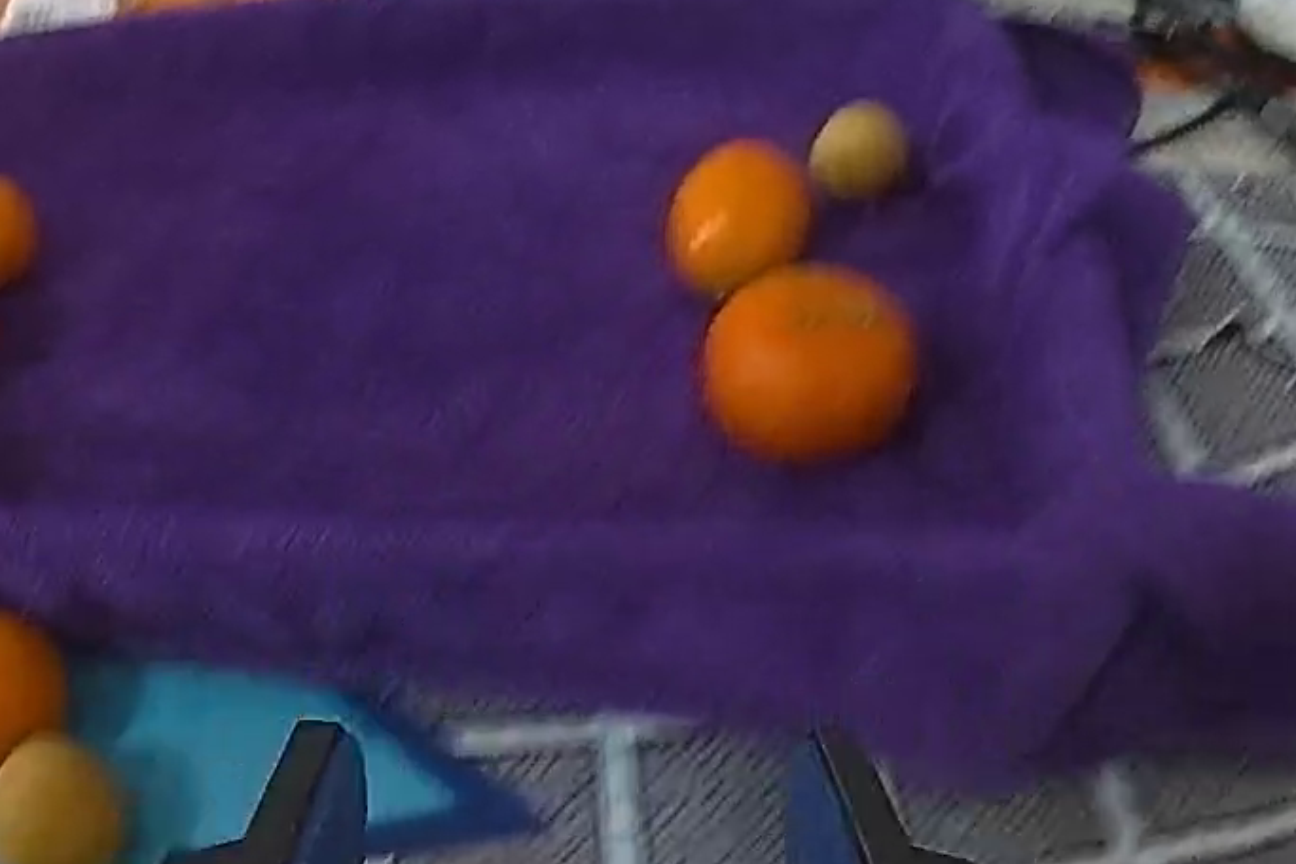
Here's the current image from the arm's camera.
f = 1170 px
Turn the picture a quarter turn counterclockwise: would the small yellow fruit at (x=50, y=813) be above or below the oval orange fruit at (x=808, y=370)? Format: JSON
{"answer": "below"}
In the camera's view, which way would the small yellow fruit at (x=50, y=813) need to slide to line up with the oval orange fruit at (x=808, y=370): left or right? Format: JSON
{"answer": "right"}
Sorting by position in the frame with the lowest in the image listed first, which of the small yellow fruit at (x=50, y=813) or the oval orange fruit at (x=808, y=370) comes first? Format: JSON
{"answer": "the small yellow fruit"}
